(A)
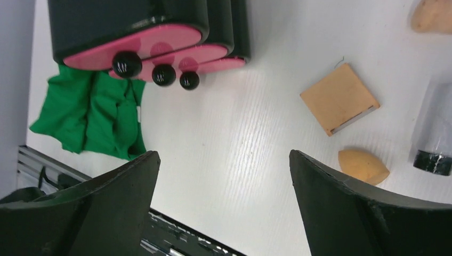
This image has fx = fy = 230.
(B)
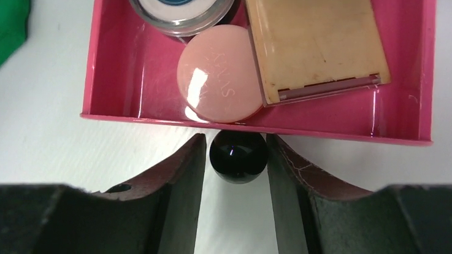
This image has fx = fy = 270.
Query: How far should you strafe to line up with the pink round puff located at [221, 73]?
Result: left: 0.6 centimetres
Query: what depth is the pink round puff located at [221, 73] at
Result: 13.1 centimetres
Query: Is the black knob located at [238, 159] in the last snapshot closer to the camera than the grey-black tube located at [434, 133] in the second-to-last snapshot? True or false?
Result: true
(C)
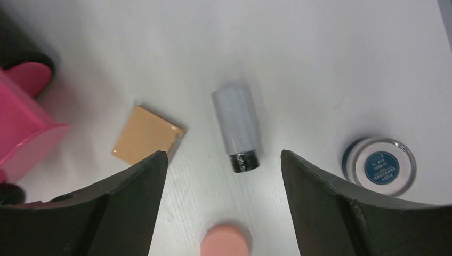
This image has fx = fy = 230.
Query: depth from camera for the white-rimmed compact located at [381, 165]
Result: 23.5 centimetres
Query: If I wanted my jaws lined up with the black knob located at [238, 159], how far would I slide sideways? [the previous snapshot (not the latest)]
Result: right: 0.2 centimetres
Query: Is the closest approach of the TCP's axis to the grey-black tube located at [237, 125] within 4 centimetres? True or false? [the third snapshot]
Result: false
